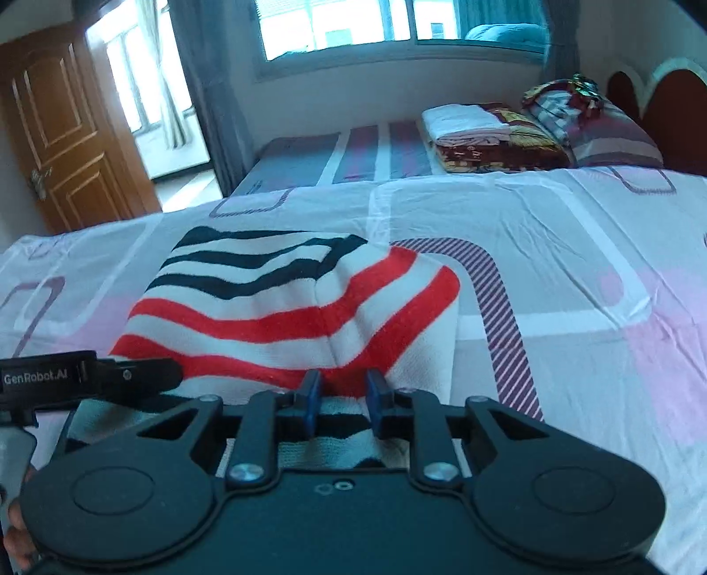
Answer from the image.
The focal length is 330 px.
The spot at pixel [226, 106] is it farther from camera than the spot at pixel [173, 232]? Yes
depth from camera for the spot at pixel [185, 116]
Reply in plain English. I'd estimate 289.9 cm.
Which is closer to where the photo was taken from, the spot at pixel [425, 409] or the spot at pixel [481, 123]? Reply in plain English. The spot at pixel [425, 409] is nearer the lens.
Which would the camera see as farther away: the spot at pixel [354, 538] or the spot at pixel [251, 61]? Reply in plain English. The spot at pixel [251, 61] is more distant.
